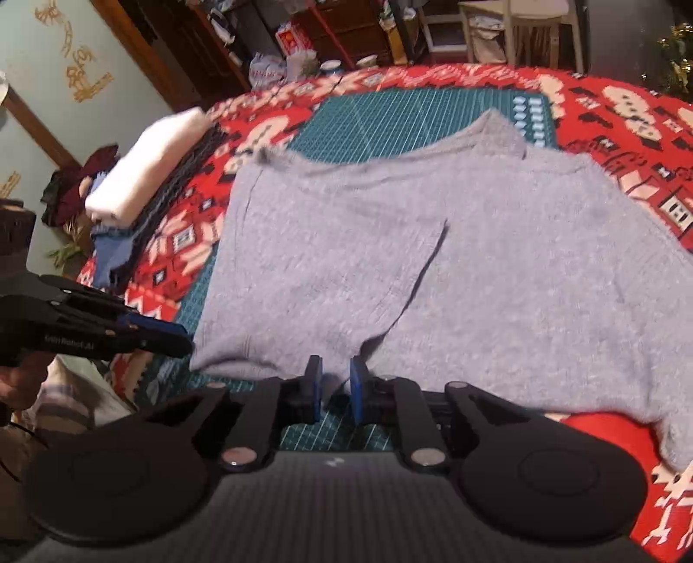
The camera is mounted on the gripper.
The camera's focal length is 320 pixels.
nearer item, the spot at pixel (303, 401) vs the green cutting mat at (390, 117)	The spot at pixel (303, 401)
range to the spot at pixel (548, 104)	9.9 inches
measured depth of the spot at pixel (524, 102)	10.4 inches
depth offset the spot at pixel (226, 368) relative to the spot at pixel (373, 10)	-41.5 inches
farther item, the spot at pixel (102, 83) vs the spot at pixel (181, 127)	The spot at pixel (102, 83)
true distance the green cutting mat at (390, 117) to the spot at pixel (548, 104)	7.3 inches
